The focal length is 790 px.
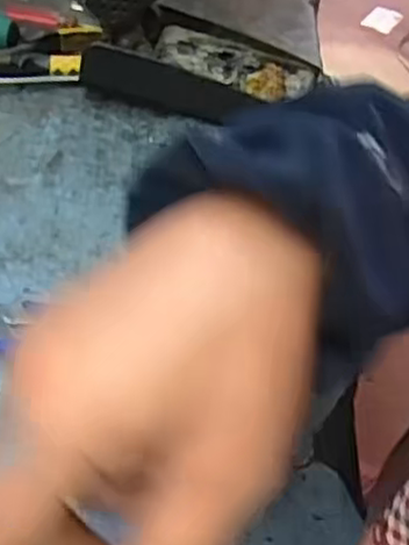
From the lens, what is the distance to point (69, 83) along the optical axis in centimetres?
54.9

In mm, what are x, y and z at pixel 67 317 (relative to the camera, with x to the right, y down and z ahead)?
(-42, 14, 244)

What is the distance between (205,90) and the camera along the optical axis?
20.27 inches

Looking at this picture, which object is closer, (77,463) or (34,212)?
(77,463)

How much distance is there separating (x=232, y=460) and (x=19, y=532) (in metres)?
0.065

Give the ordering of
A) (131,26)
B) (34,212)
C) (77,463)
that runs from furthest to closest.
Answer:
(131,26), (34,212), (77,463)

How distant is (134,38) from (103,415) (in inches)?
14.10

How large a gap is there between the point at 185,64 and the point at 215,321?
371 millimetres

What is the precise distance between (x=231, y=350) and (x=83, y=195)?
27.1 cm

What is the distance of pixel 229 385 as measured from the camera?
0.230m

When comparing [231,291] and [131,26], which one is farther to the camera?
[131,26]

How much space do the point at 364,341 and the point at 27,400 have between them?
0.328ft

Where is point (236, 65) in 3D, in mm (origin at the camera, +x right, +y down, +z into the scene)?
(24, -150, 565)

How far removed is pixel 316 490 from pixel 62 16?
1.290 feet

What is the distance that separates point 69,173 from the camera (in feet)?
1.600

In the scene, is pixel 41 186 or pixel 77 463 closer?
pixel 77 463

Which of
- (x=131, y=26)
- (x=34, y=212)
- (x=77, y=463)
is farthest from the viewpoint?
(x=131, y=26)

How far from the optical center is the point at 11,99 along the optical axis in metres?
0.529

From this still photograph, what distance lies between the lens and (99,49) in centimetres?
50.8

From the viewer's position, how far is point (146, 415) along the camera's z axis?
22.4 cm

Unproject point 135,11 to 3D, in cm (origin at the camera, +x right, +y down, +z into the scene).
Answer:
(-4.5, -17.1, 50.1)

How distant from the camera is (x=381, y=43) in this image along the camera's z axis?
7.513ft

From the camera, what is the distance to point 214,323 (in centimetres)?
23.1
